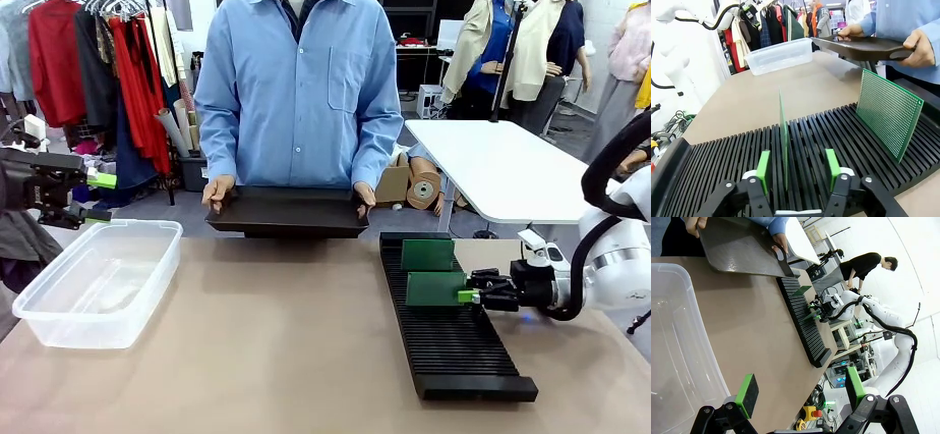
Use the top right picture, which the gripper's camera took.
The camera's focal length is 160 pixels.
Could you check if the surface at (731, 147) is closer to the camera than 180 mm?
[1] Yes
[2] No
2
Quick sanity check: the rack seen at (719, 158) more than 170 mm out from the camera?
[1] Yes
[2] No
1
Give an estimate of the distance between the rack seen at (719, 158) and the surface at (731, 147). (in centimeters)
2.7 cm
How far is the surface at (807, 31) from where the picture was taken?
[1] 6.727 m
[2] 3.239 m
2
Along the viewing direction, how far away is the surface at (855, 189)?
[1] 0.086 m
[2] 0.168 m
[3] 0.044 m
1
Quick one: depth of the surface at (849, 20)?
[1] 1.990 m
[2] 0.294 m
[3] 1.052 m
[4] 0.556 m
1
